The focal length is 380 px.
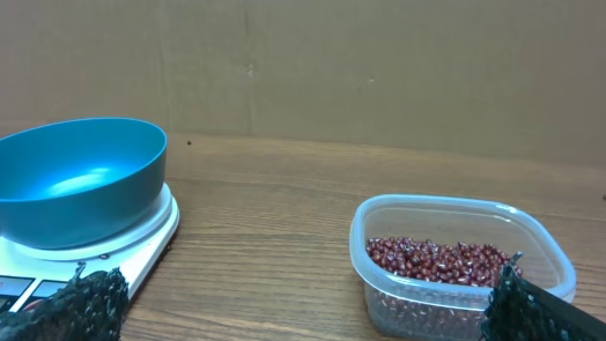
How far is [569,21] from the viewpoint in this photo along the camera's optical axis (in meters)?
0.495

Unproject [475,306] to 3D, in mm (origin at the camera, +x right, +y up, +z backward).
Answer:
(112, -88, -244)

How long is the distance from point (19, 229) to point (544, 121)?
0.659 meters

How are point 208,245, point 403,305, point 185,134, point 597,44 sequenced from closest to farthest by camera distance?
1. point 403,305
2. point 208,245
3. point 597,44
4. point 185,134

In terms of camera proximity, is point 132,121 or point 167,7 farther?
point 167,7

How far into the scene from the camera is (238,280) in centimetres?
35.1

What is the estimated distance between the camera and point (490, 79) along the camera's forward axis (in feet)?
1.788

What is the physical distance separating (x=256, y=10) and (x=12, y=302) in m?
0.449

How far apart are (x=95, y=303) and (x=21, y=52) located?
735 millimetres

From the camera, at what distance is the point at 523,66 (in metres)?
0.531

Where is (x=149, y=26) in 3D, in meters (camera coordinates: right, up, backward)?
(-0.239, 0.226, -0.581)

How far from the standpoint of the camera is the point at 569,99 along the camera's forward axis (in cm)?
54.3

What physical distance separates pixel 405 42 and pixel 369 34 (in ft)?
0.176

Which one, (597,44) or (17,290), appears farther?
(597,44)

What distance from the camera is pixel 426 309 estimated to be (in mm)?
263

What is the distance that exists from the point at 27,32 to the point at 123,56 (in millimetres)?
166

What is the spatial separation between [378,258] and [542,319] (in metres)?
0.247

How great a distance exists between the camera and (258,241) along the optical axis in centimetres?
40.0

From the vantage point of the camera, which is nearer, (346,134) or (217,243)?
(217,243)

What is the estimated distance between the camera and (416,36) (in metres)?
0.533

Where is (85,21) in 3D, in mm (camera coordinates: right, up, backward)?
(-347, 238, -592)

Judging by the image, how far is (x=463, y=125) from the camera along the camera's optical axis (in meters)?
0.584

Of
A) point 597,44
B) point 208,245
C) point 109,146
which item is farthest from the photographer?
point 597,44
